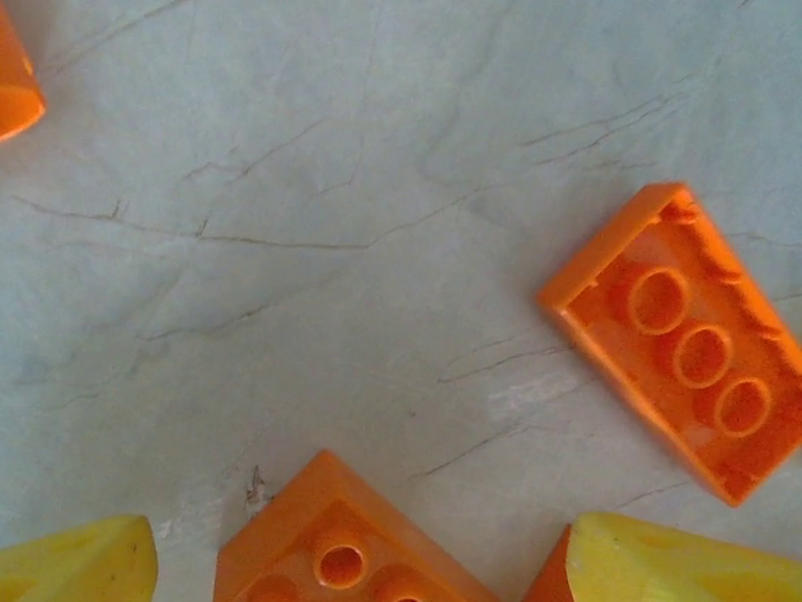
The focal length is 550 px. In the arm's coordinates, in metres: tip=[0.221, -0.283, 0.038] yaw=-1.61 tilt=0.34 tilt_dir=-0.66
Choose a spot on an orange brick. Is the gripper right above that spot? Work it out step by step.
Orange brick: pixel (365, 587)
Spot straight below the gripper: (358, 537)
Offset right in the image ≈ 0.001 m
Offset up in the image ≈ -0.010 m
Image right, in the arm's axes = (cos(yaw), sin(yaw)) = (cos(-1.61), sin(-1.61)) = (-0.039, -0.999)
Image up, in the arm's axes = (-sin(yaw), cos(yaw)) = (0.999, -0.039)
Move = offset right × image right + offset up × image up = 0.001 × (-0.039, -0.999) + (-0.010) × (0.999, -0.039) = (-0.010, -0.001) m
Goal = tip + move = (0.221, -0.283) + (-0.010, -0.001) = (0.211, -0.284) m
Length of the move = √((-0.010)² + (-0.001)²) = 0.010 m
Lined up (within 0.02 m)? 0.010 < 0.02, so yes
